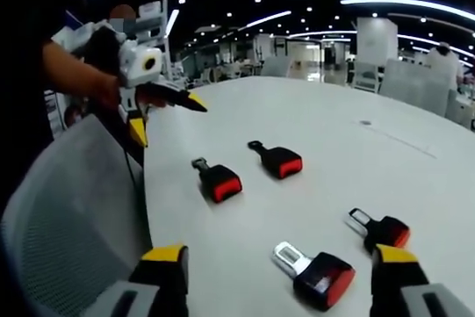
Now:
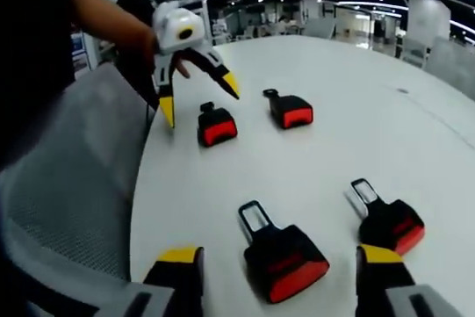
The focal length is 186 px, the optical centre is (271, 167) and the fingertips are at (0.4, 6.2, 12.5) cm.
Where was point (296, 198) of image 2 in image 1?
[310, 233]
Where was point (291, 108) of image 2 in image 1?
[284, 160]
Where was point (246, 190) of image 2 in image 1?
[268, 234]
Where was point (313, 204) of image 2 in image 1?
[325, 234]
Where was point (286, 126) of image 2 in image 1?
[282, 176]
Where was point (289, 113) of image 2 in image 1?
[283, 165]
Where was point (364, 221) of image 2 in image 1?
[366, 239]
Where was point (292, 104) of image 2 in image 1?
[282, 155]
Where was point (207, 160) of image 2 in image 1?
[221, 215]
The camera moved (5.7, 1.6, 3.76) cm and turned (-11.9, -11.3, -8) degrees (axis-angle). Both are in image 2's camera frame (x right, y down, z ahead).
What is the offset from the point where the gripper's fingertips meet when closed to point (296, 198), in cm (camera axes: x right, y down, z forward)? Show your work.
Match in image 1: (310, 233)
Lens distortion: small
Corrected for the turn = (310, 233) rotated by (11.9, 11.3, 8) degrees = (340, 202)
Parallax in x = 340 − 296 = 44 px
Pixels from centre = 340 − 271 = 69 px
Depth = (focal length × move right − pixels from centre × move ahead) / parallax = (186 × 5.7 − 69 × 3.76) / 44 = (1060.2 − 259.44) / 44 = 800.76 / 44 = 18.2 cm
Right of the camera = (x − centre x) × depth / focal length = (296 − 271) × 18.2 / 186 = 2.4 cm
Down from the camera = (y − centre y) × depth / focal length = (198 − 167) × 18.2 / 186 = 3.0 cm
From the fingertips = (right, down, depth) − fingertips = (2.4, 3.0, 18.2) − (0.4, 6.2, 12.5) = (2.0, -3.2, 5.7) cm
Between the fingers? no
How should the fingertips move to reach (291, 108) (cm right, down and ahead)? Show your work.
Match in image 1: (284, 160)
Lens distortion: small
Corrected for the turn = (284, 160) rotated by (11.9, 11.3, 8) degrees = (327, 124)
Parallax in x = 327 − 291 = 36 px
Pixels from centre = 327 − 271 = 56 px
Depth = (focal length × move right − pixels from centre × move ahead) / parallax = (186 × 5.7 − 56 × 3.76) / 36 = (1060.2 − 210.56) / 36 = 849.64 / 36 = 23.6 cm
Right of the camera ≈ 2.7 cm
Down from the camera ≈ -7.7 cm
From the fingertips = (right, down, depth) − fingertips = (2.7, -7.7, 23.6) − (0.4, 6.2, 12.5) = (2.3, -13.9, 11.1) cm
Between the fingers? no
